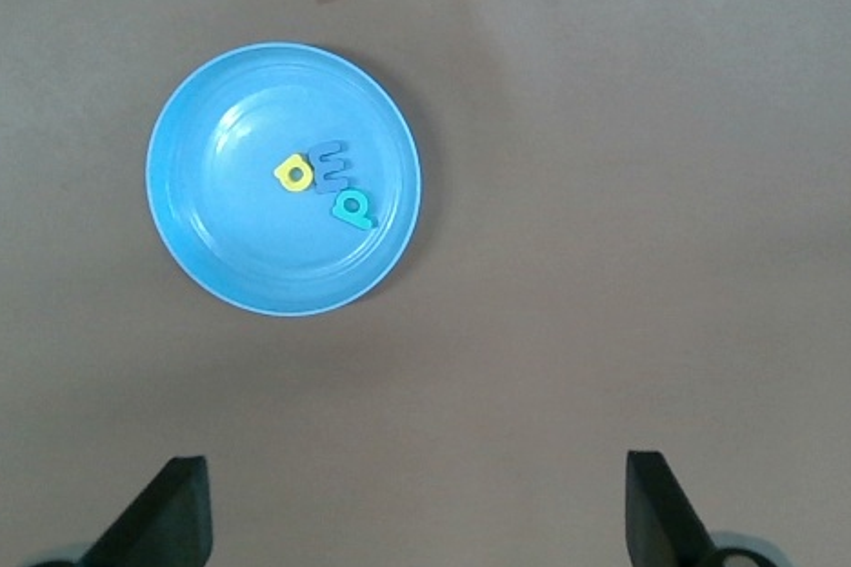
which way to nudge the arm for the blue plate near <268, 248>, left or right
Answer: Left.
how far away is the blue plate near <268, 248> from the camera in this shot
Report lengths in m.
Answer: Roughly 0.533 m.
